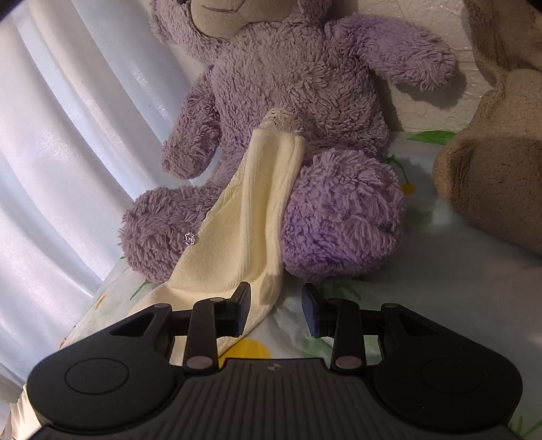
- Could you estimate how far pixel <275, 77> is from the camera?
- 17.2 cm.
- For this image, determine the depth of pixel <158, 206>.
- 17.9 cm.
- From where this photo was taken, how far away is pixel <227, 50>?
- 17.4 cm.
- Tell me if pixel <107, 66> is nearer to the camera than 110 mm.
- No.
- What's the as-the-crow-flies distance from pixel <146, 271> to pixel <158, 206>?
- 5.0 cm.
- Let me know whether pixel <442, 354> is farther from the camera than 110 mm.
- No.
